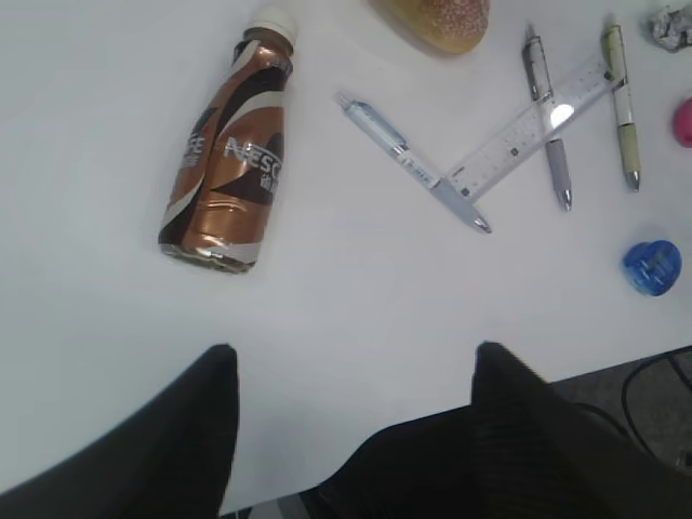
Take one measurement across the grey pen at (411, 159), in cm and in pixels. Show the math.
Real size ~ 14.6 cm
Endpoints: (340, 94), (490, 232)
Size in pixels = sqrt((490 - 340)**2 + (232 - 94)**2) = 204 px
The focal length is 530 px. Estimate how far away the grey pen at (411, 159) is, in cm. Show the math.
Depth = focal length * real size / size in pixels = 530 * 14.6 / 204 = 37.9 cm
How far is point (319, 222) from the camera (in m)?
0.365
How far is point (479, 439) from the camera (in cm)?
11.5
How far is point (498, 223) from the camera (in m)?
0.401
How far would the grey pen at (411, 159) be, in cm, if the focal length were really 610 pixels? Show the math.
Depth = focal length * real size / size in pixels = 610 * 14.6 / 204 = 43.7 cm
